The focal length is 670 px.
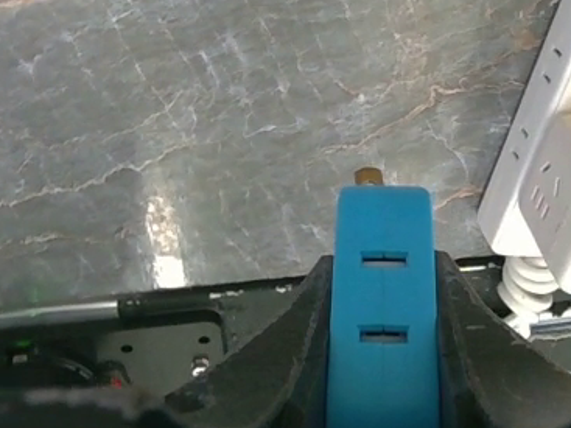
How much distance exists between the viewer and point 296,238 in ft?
1.158

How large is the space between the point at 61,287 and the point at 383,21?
8.20 inches

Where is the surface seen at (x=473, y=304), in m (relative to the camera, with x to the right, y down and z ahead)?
(0.031, 0.015, 0.106)

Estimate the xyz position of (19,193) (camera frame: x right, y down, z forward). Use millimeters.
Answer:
(-116, -10, 320)

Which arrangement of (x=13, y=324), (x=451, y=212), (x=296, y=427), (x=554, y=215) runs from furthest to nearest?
(x=13, y=324), (x=451, y=212), (x=554, y=215), (x=296, y=427)

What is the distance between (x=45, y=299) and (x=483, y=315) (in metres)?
0.305

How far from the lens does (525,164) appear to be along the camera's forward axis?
0.297 m

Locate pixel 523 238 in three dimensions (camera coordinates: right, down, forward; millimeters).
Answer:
(120, 13, 326)

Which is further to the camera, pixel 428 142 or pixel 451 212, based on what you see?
pixel 451 212

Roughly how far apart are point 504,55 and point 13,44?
0.203 meters

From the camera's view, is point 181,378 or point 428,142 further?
point 181,378

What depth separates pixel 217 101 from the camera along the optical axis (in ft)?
0.973

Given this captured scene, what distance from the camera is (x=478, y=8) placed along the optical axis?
0.905ft

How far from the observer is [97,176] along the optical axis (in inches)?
12.49

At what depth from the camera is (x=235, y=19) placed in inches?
10.73

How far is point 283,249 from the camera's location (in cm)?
35.8

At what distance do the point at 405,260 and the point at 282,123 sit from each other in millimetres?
205

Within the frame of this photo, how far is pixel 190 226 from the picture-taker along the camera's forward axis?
0.341 m

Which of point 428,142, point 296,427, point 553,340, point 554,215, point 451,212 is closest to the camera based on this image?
point 296,427

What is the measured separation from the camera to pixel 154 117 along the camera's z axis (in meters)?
0.300

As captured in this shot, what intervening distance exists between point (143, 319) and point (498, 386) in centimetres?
31.9

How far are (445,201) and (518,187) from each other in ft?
0.160

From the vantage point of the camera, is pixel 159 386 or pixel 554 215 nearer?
pixel 554 215
